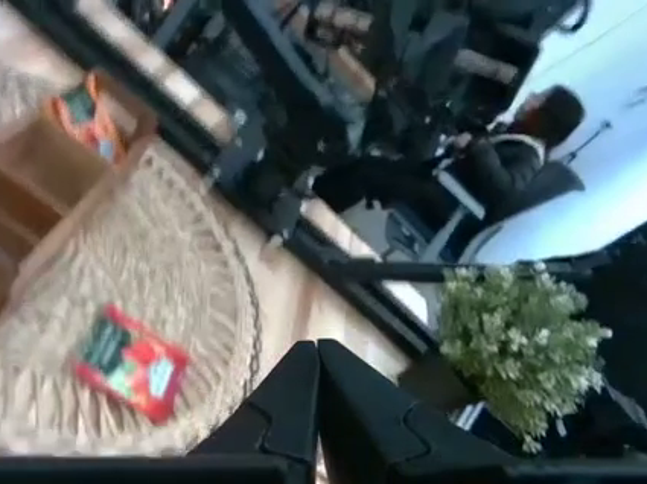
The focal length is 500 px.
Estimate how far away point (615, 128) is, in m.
3.54
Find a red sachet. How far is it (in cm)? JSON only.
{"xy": [130, 366], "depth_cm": 34.8}
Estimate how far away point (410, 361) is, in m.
0.66
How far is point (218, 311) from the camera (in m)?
0.45
